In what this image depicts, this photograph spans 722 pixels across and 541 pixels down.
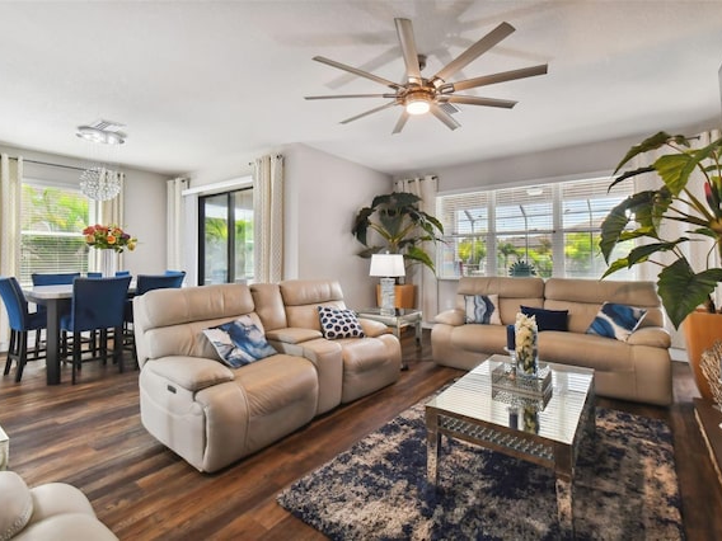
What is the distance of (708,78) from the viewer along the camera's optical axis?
2712mm

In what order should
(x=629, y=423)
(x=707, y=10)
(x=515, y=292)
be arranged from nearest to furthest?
(x=707, y=10), (x=629, y=423), (x=515, y=292)

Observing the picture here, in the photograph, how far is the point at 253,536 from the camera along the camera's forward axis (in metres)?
1.49

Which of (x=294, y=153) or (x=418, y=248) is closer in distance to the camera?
(x=294, y=153)

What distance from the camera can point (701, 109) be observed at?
329 cm

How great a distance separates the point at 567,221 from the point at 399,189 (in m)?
2.56

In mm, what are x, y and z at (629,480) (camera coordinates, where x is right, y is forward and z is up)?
(1401, 1782, -1095)

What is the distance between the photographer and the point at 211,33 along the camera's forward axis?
2.27 m

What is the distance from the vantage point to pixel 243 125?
3828 millimetres

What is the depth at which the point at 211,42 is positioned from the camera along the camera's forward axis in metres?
2.35

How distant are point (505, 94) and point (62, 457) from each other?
162 inches

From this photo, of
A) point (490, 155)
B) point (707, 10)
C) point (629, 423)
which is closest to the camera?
point (707, 10)

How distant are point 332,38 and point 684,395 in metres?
3.92

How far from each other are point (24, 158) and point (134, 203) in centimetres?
135

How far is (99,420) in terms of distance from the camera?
260 cm

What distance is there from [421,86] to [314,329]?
2.19 metres

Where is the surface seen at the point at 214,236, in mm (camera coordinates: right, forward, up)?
(-2442, 5950, 562)

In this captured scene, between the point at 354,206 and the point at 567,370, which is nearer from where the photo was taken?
the point at 567,370

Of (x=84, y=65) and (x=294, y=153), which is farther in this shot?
(x=294, y=153)

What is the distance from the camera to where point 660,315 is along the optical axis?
3061 mm

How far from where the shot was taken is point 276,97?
3.14 metres

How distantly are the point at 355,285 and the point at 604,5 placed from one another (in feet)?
13.4

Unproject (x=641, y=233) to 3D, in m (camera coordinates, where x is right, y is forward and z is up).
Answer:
(2.23, 2.71, 0.30)
